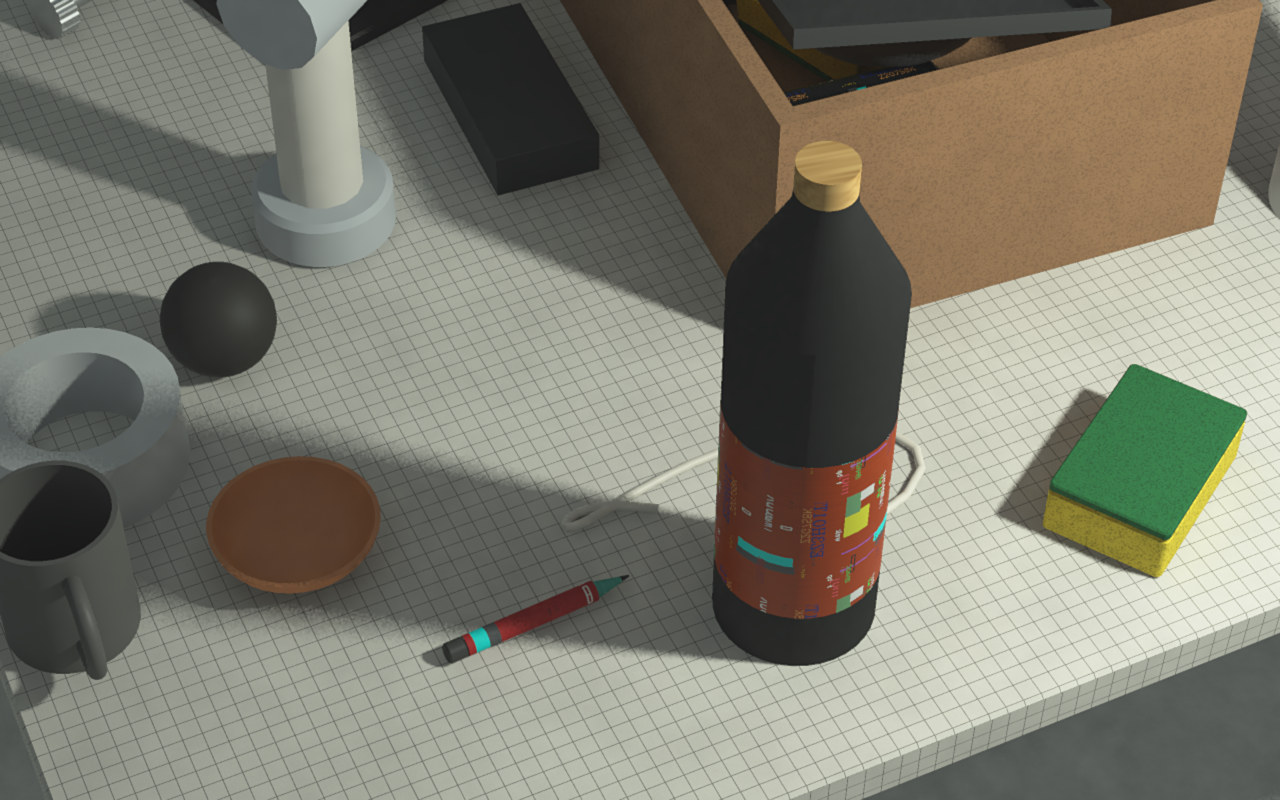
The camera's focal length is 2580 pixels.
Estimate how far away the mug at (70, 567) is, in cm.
135.7
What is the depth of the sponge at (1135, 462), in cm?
140.1
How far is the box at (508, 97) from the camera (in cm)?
166.0
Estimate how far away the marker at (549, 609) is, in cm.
142.5
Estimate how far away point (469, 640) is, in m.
1.35
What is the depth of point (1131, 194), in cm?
154.2
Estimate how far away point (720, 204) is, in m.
1.53
